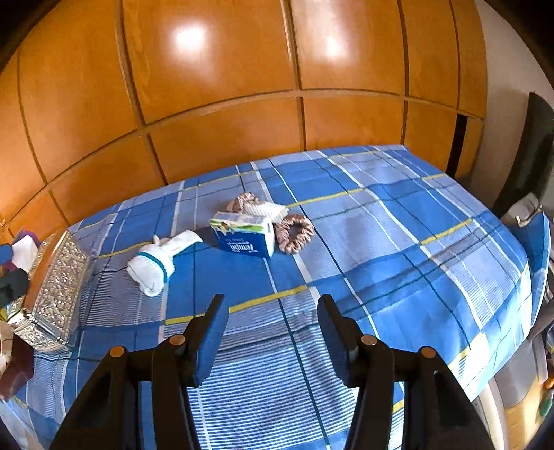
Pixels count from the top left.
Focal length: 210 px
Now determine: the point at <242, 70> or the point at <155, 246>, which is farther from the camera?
the point at <242, 70>
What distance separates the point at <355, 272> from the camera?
23.0 cm
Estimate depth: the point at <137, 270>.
21.5 cm
